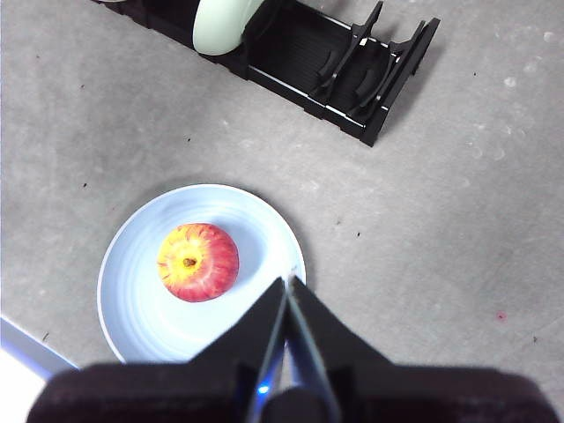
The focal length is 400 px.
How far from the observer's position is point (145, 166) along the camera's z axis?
444 millimetres

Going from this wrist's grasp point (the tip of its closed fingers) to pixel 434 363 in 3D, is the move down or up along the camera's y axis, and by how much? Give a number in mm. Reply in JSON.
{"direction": "down", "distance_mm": 122}

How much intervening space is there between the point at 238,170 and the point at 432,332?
262 mm

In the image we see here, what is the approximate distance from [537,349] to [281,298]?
1.265 feet

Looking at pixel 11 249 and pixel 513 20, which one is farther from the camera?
pixel 513 20

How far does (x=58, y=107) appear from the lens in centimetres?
46.4

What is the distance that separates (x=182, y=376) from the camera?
55mm

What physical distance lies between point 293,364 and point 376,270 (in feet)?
1.030

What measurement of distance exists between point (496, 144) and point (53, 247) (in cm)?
49.1

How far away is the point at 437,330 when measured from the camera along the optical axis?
0.393 meters

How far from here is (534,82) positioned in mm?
464

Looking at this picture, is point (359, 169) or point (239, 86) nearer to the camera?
point (359, 169)

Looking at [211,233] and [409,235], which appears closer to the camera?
[211,233]

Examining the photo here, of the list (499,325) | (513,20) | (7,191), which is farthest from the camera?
(513,20)

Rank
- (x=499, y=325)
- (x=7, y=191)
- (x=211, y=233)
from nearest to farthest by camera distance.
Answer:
1. (x=211, y=233)
2. (x=499, y=325)
3. (x=7, y=191)

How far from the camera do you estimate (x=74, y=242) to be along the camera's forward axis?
42.0 cm

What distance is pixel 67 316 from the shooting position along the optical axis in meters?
0.399

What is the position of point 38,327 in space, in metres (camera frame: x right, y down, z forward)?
(-0.249, 0.116, 0.396)

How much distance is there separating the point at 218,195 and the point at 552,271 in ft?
1.159

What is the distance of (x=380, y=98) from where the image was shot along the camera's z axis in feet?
1.268

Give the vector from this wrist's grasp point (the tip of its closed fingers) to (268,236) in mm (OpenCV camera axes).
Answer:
(-22, 2, 286)

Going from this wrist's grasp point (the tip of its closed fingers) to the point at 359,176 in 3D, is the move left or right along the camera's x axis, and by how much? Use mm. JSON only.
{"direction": "right", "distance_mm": 78}

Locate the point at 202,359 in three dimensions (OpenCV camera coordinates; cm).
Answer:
(-1.7, 2.9, 7.8)

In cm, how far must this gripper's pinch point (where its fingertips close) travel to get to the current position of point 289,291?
1.9

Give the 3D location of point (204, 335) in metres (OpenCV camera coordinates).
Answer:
(-0.084, 0.123, 0.392)

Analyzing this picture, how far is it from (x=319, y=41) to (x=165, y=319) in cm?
35.5

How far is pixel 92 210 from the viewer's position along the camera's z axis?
0.430 m
